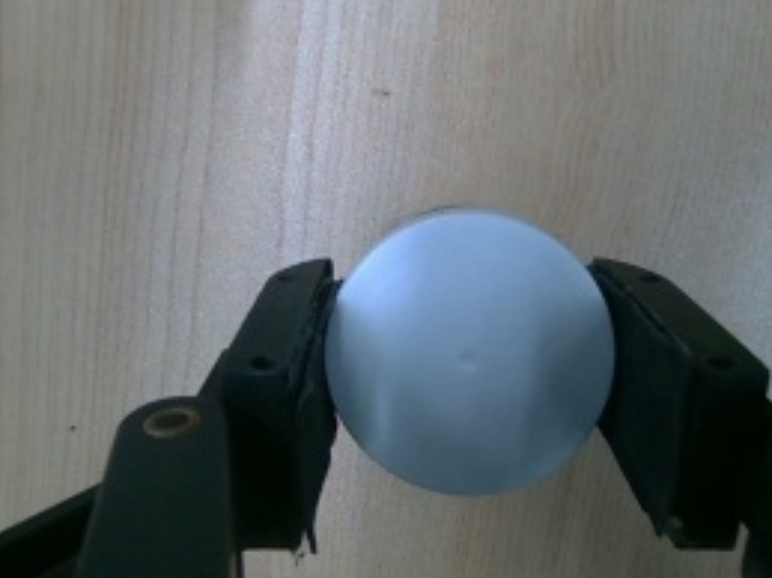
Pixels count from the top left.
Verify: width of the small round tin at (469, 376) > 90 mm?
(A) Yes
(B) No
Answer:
(B) No
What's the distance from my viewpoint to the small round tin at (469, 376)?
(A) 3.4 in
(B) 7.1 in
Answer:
(A) 3.4 in
